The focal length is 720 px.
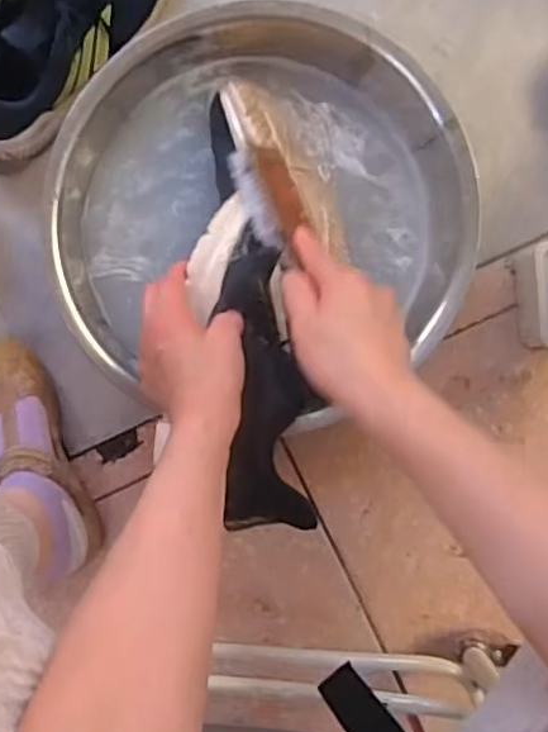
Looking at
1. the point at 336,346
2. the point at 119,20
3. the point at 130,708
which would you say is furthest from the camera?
the point at 119,20

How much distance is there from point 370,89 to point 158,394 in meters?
0.381

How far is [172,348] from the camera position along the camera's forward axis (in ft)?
1.618

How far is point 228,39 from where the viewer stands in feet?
2.311

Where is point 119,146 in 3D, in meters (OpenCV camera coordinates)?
(-0.153, -0.216, 0.689)

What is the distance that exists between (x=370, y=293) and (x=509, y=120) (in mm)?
406

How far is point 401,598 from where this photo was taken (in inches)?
30.66

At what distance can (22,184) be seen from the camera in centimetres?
76.0

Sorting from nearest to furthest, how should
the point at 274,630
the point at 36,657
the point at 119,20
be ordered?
the point at 36,657 < the point at 119,20 < the point at 274,630

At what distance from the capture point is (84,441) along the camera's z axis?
75.1cm

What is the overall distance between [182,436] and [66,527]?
258mm

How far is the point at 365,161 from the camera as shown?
70.4 cm

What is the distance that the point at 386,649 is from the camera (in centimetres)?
77.9

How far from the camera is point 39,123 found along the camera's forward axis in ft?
2.280

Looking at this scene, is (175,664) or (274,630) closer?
(175,664)

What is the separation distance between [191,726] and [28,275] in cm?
52.2

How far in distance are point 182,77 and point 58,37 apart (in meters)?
0.122

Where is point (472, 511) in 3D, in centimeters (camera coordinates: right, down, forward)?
(9.8, 7.3, 38.5)

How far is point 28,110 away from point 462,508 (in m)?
0.540

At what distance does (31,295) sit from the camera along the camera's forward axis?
2.440ft

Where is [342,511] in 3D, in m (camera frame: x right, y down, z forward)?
(0.068, 0.153, 0.785)

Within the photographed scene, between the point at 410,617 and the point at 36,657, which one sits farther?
the point at 410,617

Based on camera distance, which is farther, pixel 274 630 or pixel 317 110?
pixel 274 630
